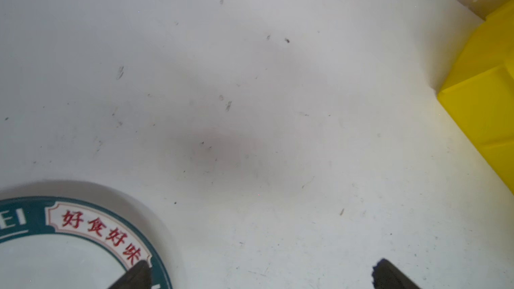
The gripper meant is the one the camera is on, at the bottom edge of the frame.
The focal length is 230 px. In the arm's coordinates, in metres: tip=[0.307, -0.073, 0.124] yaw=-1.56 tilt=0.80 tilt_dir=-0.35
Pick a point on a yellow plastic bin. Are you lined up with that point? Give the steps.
Yellow plastic bin: at (499, 101)
Going straight down, the gripper lands at: (215, 241)
Gap right in the picture ~ 0.330 m
Gap up in the picture ~ 0.141 m
Picture right, in the arm's axes = (cos(yaw), sin(yaw)) = (cos(-1.56), sin(-1.56)) = (0.011, -1.000)
Picture up, in the arm's axes = (-sin(yaw), cos(yaw)) = (1.000, 0.011)
Move = gap right * picture right + gap up * picture up = 0.330 * (0.011, -1.000) + 0.141 * (1.000, 0.011) = (0.145, -0.328) m
Goal = tip + move = (0.307, -0.073) + (0.145, -0.328) = (0.452, -0.401) m
Distance to move = sqrt(0.145**2 + (-0.328)**2) = 0.359 m
Lined up (within 0.02 m)? 0.359 >= 0.02, so no
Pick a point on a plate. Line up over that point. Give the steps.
Plate: at (32, 254)
Going straight down, the gripper lands at: (215, 241)
Gap right in the picture ~ -0.121 m
Gap up in the picture ~ -0.003 m
Picture right, in the arm's axes = (cos(yaw), sin(yaw)) = (cos(-1.56), sin(-1.56)) = (0.011, -1.000)
Picture up, in the arm's axes = (-sin(yaw), cos(yaw)) = (1.000, 0.011)
Move = gap right * picture right + gap up * picture up = -0.121 * (0.011, -1.000) + (-0.003) * (1.000, 0.011) = (-0.004, 0.121) m
Goal = tip + move = (0.307, -0.073) + (-0.004, 0.121) = (0.303, 0.048) m
Distance to move = sqrt((-0.004)**2 + 0.121**2) = 0.121 m
Lined up before moving (within 0.02 m)? 0.121 >= 0.02, so no
